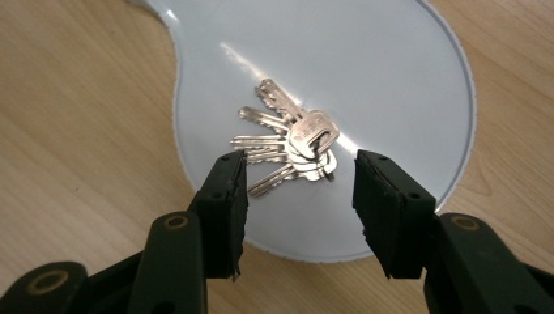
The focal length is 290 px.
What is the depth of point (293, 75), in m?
0.167
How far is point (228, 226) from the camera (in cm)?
7.3
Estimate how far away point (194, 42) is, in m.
0.166
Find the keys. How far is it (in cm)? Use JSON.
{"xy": [293, 140], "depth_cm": 16.3}
